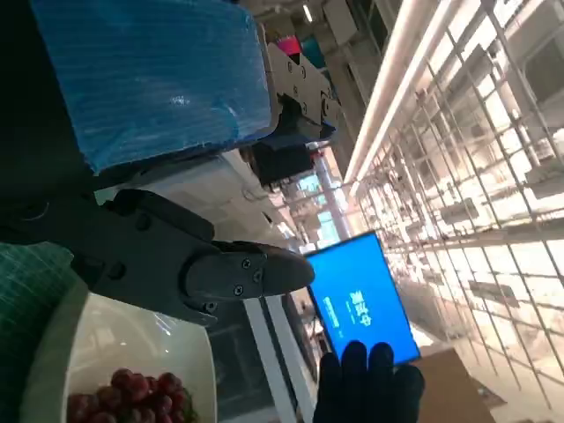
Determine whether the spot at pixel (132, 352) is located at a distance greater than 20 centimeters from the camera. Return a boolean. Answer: True
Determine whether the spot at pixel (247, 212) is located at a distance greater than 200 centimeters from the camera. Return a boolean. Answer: True
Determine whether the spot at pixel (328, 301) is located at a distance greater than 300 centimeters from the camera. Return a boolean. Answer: False
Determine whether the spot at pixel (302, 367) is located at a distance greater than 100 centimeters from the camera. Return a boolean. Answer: True
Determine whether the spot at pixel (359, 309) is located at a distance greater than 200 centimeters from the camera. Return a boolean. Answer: False
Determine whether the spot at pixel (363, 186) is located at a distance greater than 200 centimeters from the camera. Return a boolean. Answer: True
